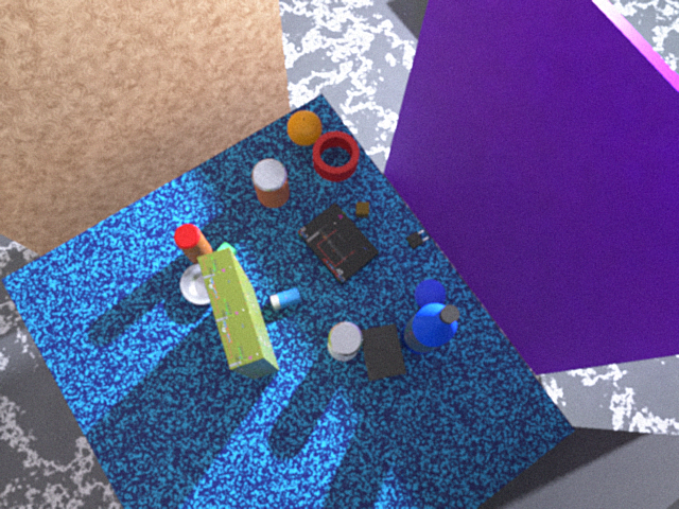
### what is distance of the point at x=338, y=143 to the camera
Report lengths in centimetres. Digits only.
127.0

### From the camera's viewpoint, is the bottle seen at x=430, y=328 closer in than the ball seen at x=430, y=293?
Yes

### The can seen at x=271, y=182 is how far from the camera? Report lengths in centimetres. Digits only.
113.8

### How far back from the lens is the box seen at x=337, y=243? Report lengths in centimetres. Digits only.
119.1

### Along the viewing direction, how far away is the point at x=313, y=130? Report lengths in centimetres. Digits only.
122.5

### Which is the closer of the two, the point at x=480, y=126 or the point at x=381, y=344?
point at x=381, y=344

### the depth at the point at x=175, y=296? Report lengths in centimetres. Digits only.
117.8

